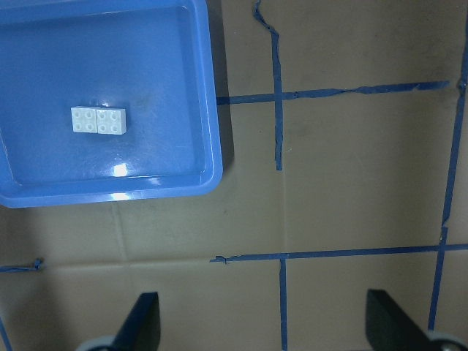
[request] How far past the fingertips, in the pointing direction, is the block located at <111, 118>? Give it in cm.
[reply] About 29.8 cm.
[request] tool tip to the blue tray located at <135, 56>, distance please
Give it in cm.
[reply] About 37.9 cm.
[request] For the fingers to point straight at the block located at <111, 118>, how much horizontal and vertical travel is needed? Give it in cm.
[reply] Left: 17.7 cm and up: 10.6 cm.
